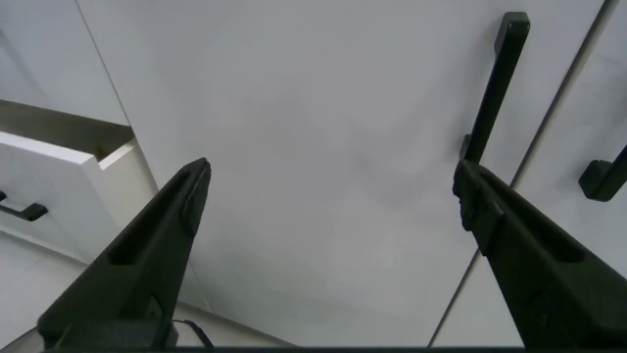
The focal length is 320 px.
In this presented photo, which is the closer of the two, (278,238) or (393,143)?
(393,143)

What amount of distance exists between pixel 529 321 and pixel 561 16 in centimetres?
17.3

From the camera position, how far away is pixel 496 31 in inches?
7.36

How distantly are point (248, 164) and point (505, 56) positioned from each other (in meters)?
0.236

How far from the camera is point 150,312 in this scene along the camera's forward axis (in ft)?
0.250

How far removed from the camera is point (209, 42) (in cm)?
25.7

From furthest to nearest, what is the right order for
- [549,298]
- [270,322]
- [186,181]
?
[270,322], [186,181], [549,298]

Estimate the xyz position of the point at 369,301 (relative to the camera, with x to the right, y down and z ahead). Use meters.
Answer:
(0.073, 0.160, 0.407)

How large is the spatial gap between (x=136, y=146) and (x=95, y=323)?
0.378m

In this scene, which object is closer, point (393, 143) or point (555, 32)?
point (555, 32)

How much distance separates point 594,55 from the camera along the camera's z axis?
17.7cm

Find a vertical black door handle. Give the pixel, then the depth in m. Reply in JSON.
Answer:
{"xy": [497, 83], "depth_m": 0.187}

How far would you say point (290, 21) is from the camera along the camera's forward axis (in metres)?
0.224

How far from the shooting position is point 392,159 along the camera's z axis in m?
0.265

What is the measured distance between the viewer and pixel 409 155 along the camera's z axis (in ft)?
0.846

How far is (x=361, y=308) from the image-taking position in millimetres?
424

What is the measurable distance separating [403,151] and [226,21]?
0.168 m

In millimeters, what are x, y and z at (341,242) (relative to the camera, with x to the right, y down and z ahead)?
(32, 74, 355)
